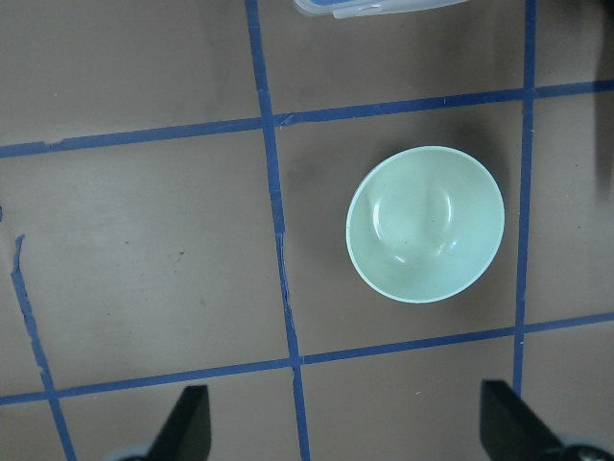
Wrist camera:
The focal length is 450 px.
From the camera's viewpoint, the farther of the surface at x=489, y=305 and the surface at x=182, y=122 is the surface at x=489, y=305.
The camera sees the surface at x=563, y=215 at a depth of forty-three centimetres.
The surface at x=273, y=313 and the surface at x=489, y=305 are twenty-two centimetres apart.
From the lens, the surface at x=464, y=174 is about thirty-eight centimetres away.
